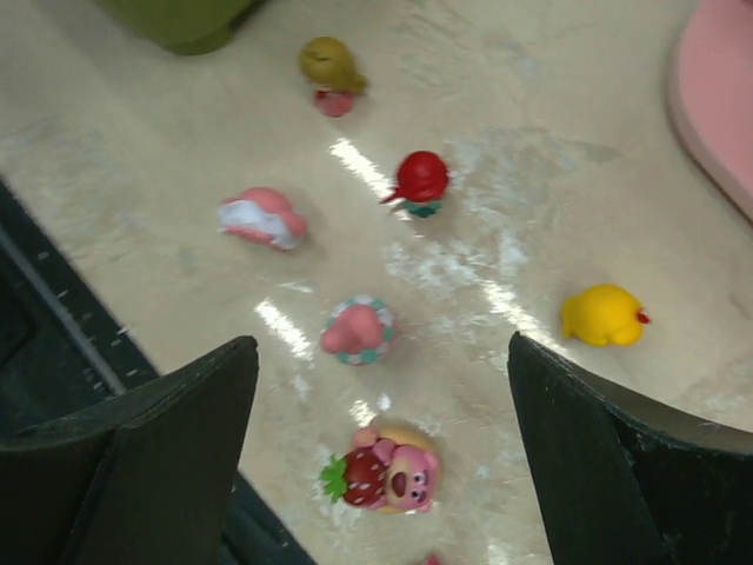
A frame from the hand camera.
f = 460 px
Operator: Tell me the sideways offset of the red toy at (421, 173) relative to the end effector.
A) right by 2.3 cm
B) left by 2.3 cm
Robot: A
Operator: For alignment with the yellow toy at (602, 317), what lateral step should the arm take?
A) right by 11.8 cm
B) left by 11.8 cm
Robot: A
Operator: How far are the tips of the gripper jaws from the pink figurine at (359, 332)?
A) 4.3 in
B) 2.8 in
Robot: A
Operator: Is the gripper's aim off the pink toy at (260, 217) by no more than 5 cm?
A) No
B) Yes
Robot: A
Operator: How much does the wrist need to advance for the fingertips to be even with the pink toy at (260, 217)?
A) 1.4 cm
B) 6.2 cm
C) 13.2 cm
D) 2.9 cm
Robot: C
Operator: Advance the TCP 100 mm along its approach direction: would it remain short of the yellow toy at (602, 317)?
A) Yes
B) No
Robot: B
